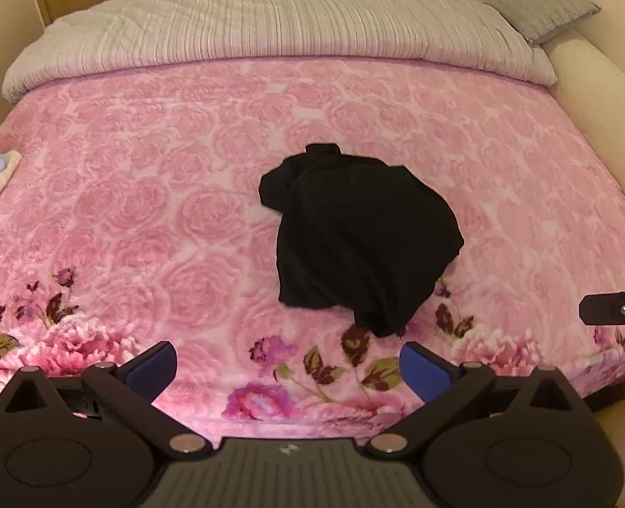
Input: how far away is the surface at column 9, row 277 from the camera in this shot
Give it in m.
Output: 0.459
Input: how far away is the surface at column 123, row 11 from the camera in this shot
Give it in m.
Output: 0.839
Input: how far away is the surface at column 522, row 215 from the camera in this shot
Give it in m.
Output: 0.619
